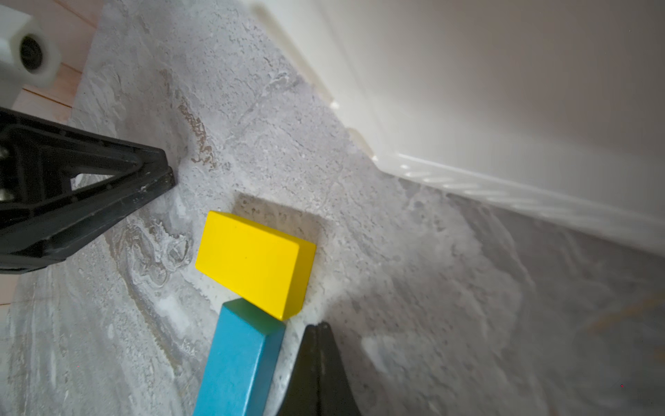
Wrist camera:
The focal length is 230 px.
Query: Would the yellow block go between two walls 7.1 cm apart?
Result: Yep.
